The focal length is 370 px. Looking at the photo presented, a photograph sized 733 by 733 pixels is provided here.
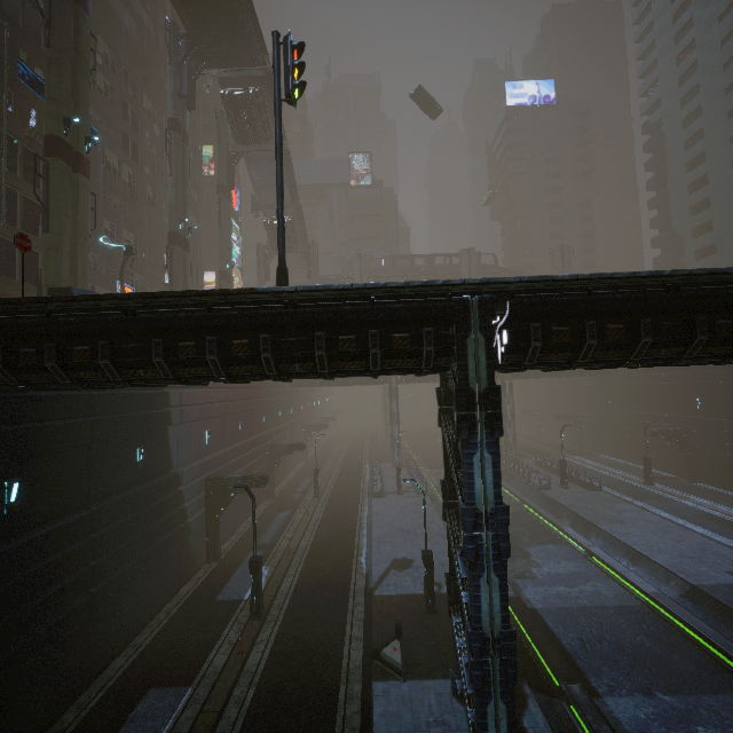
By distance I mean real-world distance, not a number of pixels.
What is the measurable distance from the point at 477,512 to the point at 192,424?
1705cm

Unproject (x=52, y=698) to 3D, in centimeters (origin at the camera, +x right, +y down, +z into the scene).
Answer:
(-962, 1015, 1122)

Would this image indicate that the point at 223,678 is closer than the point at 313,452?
Yes

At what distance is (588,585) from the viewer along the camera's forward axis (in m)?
19.3

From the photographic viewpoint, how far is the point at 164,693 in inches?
476

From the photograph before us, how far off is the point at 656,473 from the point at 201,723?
1690 inches

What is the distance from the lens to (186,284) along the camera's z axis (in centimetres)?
2894

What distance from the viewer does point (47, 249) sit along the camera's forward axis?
16938mm

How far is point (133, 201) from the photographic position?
1323 inches

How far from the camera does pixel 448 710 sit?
11.0m

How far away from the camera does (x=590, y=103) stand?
71.8 meters

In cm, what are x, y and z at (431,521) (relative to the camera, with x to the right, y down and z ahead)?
(465, 1114, 2631)

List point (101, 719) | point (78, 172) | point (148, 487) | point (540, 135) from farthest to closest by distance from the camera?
point (540, 135) > point (78, 172) > point (148, 487) > point (101, 719)

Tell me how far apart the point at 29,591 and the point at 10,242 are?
1966cm

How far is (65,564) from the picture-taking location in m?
11.7

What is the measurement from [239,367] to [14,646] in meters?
9.98

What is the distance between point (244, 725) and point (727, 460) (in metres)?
39.0

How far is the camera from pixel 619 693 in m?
12.7

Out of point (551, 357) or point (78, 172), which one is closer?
point (551, 357)

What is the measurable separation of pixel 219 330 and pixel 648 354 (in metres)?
10.9

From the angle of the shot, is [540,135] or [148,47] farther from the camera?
[540,135]

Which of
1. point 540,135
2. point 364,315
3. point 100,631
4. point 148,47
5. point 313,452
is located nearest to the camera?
point 364,315

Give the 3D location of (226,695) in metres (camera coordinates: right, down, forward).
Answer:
(-4.54, 10.65, 11.86)
